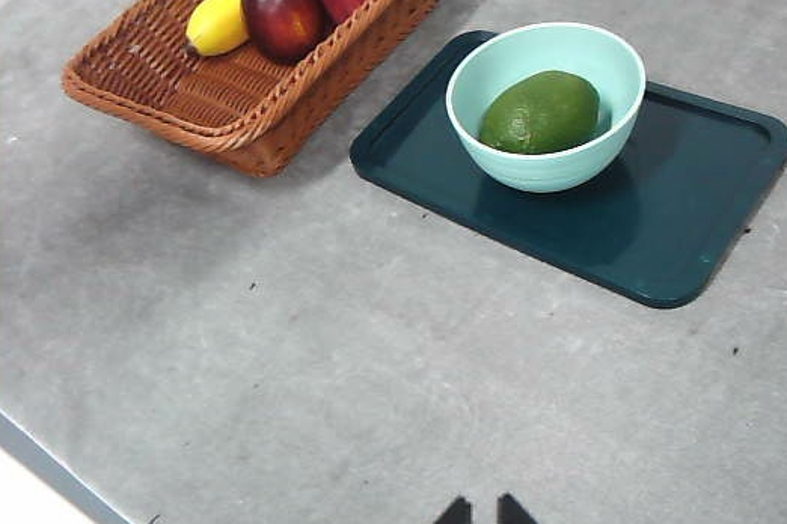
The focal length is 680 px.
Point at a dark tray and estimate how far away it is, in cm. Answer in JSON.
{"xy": [695, 208], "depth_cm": 41.9}
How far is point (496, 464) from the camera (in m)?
0.36
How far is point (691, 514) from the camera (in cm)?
33.1
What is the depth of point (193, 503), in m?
0.37
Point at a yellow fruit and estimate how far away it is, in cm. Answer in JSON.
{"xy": [216, 23], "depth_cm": 52.1}
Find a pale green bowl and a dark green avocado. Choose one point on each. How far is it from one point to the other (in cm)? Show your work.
Pale green bowl: pixel (612, 91), depth ≈ 42.8 cm
Dark green avocado: pixel (542, 112), depth ≈ 40.8 cm
Difference across the image ≈ 5.1 cm
Depth difference = 42.8 - 40.8 = 2.0 cm
Total distance = sqrt(difference across the image^2 + depth difference^2) = sqrt(5.1^2 + 2.0^2) = 5.5 cm
